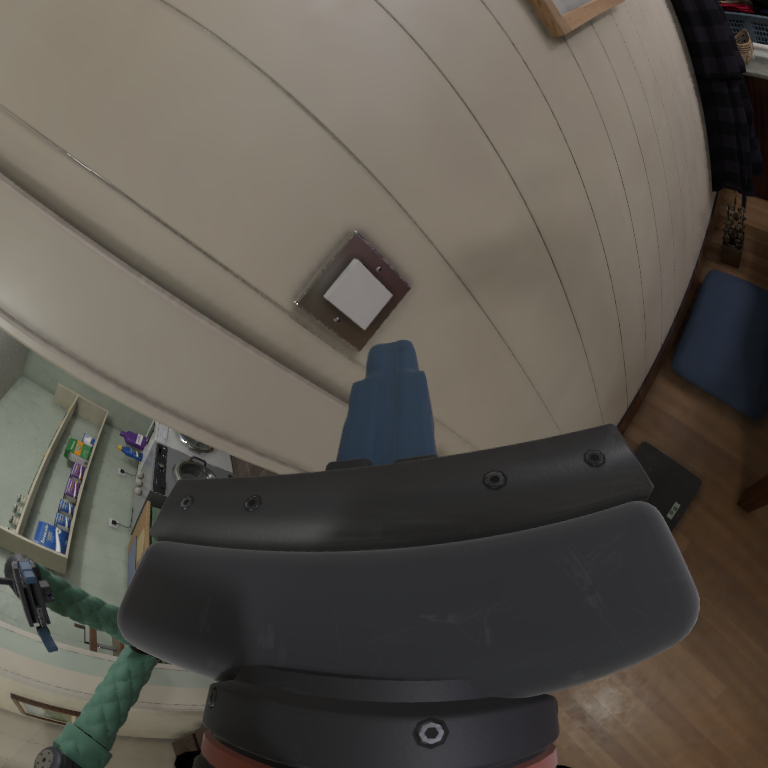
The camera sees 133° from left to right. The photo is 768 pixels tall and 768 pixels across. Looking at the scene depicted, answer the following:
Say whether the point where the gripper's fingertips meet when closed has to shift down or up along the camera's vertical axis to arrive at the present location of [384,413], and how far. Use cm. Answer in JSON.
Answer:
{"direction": "down", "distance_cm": 2.0}

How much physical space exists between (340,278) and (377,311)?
53 mm

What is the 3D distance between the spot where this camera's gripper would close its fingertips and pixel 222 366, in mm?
177

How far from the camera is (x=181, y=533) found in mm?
60

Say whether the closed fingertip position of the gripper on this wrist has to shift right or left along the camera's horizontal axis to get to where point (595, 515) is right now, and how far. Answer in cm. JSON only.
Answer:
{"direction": "right", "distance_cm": 3.1}

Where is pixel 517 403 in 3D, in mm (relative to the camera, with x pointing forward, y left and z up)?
(533, -228, -33)

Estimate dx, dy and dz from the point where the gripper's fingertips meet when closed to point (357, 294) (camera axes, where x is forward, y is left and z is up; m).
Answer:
(0.139, 0.029, 0.070)

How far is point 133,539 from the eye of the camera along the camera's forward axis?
172.1 centimetres

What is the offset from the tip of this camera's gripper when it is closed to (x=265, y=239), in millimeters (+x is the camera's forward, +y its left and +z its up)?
(93, 103, 109)

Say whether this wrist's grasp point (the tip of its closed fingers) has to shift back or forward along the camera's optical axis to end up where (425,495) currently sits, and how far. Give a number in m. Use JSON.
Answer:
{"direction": "back", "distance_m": 0.094}

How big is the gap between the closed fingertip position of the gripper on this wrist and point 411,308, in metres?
0.208

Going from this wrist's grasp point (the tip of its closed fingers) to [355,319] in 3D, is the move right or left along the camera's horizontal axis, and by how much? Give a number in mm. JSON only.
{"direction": "left", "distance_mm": 32}

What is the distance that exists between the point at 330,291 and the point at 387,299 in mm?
61

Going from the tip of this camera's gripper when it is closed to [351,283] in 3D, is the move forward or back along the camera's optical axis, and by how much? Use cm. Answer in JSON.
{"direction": "forward", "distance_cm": 12.9}

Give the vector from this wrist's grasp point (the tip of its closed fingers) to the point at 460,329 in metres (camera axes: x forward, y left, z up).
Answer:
(0.241, -0.089, 0.056)

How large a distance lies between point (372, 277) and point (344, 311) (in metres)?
0.040

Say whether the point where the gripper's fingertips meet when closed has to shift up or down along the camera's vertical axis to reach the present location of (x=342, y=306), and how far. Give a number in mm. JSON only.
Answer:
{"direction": "up", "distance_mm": 59}

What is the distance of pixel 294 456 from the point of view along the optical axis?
1.100ft

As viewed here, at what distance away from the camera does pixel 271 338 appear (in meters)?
0.287

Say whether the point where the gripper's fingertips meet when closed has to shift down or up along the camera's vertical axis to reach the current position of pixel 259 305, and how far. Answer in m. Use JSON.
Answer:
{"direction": "up", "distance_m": 0.058}
